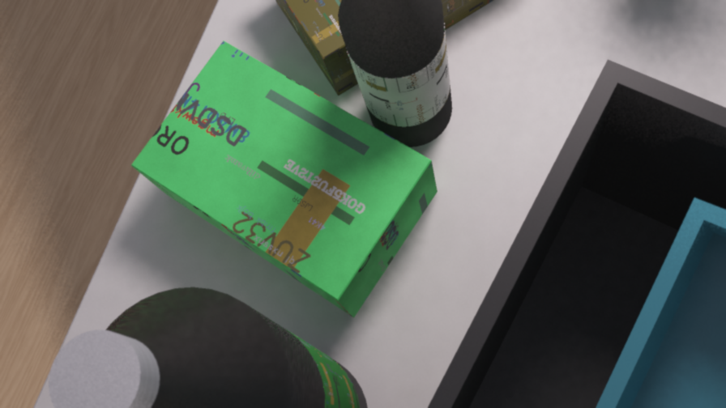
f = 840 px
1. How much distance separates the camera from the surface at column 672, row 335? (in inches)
17.2
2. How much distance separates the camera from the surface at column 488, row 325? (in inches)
15.2
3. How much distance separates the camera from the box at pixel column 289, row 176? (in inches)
21.0
